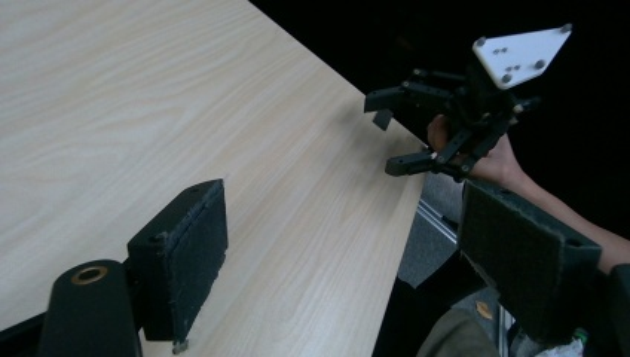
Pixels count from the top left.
Length of the straight line joining point x=15, y=275 and point x=95, y=231 (centimeters)? Round it.
4 centimetres
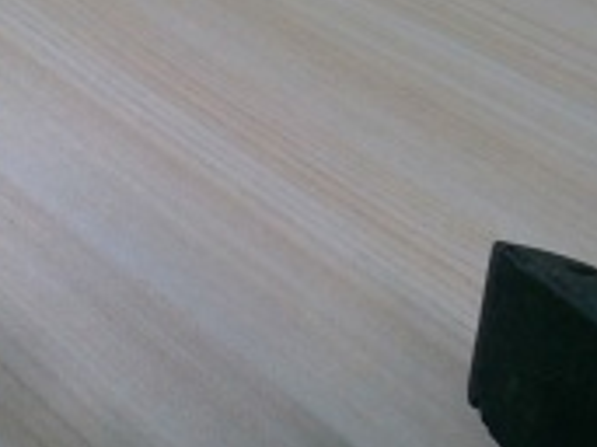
Length of the straight line joining point x=333, y=375 and point x=141, y=61 (centimeters)? Round it.
8 centimetres
